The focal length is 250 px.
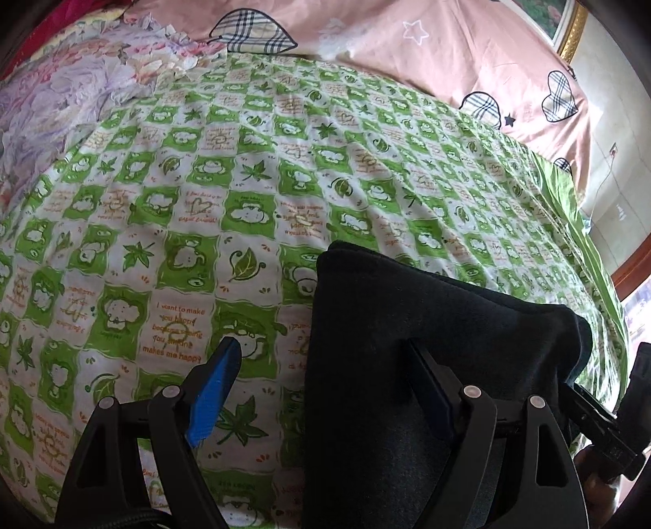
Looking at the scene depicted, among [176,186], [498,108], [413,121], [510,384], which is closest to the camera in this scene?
[510,384]

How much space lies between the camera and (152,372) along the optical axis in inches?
4.05

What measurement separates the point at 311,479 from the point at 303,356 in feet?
0.221

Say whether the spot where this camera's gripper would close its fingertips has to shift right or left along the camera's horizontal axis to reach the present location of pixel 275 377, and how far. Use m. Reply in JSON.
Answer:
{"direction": "left", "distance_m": 0.023}

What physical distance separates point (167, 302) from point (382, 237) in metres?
0.165

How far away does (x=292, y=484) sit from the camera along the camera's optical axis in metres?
0.092

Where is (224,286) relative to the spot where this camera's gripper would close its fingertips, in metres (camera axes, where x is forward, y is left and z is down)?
(0.011, 0.057, -0.027)

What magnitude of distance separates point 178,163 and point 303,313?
174mm

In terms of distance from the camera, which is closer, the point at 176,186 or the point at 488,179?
the point at 176,186

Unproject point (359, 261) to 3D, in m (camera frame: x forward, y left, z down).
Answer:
(0.122, -0.019, -0.006)

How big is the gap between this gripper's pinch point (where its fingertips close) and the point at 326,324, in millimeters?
22

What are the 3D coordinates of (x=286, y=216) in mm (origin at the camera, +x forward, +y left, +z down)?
(185, 25, -43)

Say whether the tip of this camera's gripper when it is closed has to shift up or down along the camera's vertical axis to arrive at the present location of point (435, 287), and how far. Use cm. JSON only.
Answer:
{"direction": "up", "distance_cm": 2.8}

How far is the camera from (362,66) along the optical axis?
13.81 inches

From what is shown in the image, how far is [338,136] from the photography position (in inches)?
9.96

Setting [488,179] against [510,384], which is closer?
[510,384]

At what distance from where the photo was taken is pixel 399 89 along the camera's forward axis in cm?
36.9

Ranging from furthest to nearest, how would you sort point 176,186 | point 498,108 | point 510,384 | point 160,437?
point 498,108
point 176,186
point 510,384
point 160,437

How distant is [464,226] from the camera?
253 millimetres

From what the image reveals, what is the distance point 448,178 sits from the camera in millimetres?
303

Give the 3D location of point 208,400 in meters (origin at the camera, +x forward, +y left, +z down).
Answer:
(0.075, 0.040, 0.045)

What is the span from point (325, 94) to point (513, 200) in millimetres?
374

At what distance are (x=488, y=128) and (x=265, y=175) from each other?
0.573m

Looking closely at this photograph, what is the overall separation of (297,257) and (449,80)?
1.791 ft

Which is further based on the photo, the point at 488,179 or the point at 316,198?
the point at 488,179

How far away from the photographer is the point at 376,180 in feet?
0.794

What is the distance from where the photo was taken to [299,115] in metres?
0.263
